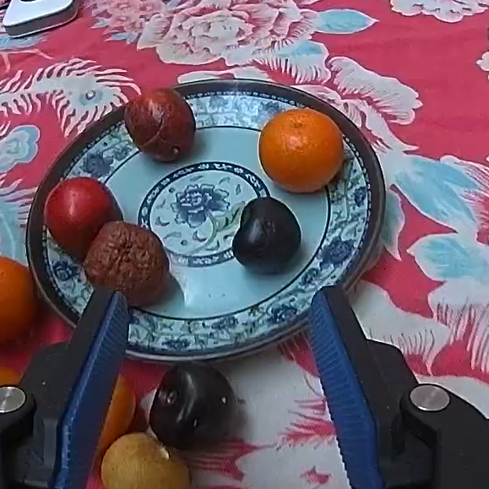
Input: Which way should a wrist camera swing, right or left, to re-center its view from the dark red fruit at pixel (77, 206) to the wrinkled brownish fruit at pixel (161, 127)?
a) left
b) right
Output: b
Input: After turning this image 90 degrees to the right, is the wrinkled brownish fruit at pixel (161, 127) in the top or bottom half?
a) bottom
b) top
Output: b
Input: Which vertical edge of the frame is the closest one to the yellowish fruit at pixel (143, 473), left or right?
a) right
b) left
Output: b
